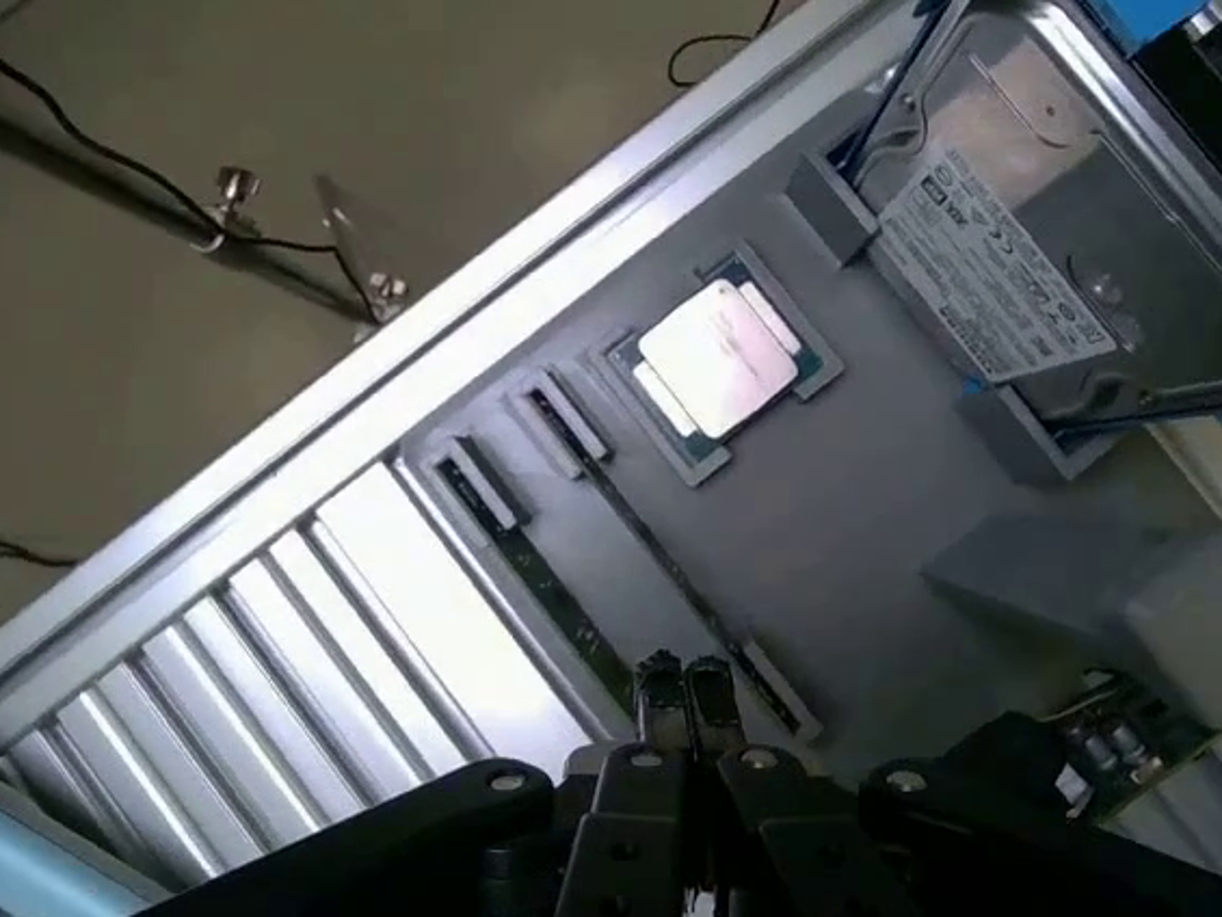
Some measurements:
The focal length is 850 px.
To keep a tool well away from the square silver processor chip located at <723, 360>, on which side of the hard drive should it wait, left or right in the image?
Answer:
Right
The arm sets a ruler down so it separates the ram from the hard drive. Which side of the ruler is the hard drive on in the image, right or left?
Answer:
Right
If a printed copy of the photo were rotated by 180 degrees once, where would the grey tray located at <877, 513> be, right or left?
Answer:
Left
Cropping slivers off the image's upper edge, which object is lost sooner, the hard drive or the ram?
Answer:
The hard drive
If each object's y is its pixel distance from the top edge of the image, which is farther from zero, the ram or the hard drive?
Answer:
The ram
